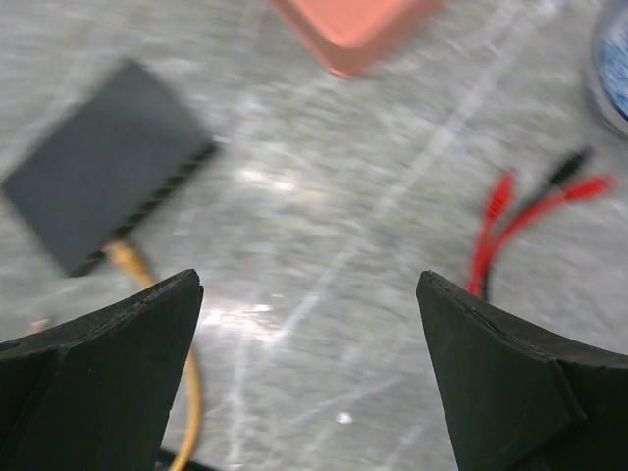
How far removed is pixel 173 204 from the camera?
322 millimetres

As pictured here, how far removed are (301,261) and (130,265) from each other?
137 mm

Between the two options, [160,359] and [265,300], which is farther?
[265,300]

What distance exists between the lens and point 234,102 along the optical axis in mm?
322

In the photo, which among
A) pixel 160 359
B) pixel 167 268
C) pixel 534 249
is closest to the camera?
pixel 160 359

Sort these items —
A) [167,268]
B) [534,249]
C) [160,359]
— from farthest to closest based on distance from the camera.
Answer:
[167,268] > [534,249] > [160,359]

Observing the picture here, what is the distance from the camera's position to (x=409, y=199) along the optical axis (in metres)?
0.304

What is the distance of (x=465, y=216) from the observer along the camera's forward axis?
29.9 cm

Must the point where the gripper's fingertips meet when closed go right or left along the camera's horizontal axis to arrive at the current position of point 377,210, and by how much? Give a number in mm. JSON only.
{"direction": "right", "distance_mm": 49}

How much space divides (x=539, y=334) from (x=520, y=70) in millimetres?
285

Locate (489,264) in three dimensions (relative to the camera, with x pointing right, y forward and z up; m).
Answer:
(0.127, 0.292, -0.024)

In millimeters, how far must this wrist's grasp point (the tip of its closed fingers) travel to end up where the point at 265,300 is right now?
169

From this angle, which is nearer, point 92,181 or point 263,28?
point 92,181

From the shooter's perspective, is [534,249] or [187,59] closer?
[534,249]

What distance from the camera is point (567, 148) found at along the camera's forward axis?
0.295 meters

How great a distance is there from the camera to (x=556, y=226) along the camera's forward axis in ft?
0.958

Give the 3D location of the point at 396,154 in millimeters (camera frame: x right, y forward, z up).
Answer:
(60, 307, 63)

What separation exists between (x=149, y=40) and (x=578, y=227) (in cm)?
38.4

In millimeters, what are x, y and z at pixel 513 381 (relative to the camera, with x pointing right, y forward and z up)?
(38, 76, -29)

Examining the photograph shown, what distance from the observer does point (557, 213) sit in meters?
0.293

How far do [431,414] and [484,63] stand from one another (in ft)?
0.911

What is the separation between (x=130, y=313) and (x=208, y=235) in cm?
22.4

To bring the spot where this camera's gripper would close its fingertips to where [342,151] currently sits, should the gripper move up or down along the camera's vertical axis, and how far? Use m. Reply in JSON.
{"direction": "up", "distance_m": 0.084}

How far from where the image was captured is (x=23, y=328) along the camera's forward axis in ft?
1.077

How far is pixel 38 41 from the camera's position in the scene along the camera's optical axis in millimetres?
344

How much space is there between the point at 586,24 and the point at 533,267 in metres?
0.196

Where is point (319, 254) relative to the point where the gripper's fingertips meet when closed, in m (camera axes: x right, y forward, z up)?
(0.004, 0.159, 0.002)
